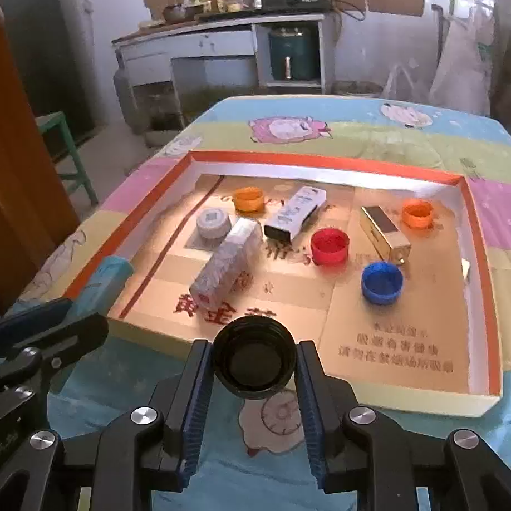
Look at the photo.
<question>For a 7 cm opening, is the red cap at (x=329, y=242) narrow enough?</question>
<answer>yes</answer>
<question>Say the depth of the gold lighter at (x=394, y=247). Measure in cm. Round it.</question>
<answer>24 cm</answer>
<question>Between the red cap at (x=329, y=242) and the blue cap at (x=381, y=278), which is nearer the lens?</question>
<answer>the blue cap</answer>
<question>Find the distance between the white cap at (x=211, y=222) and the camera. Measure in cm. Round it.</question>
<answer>30 cm</answer>
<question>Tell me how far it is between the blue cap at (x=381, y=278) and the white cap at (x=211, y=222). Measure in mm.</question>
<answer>149 mm</answer>
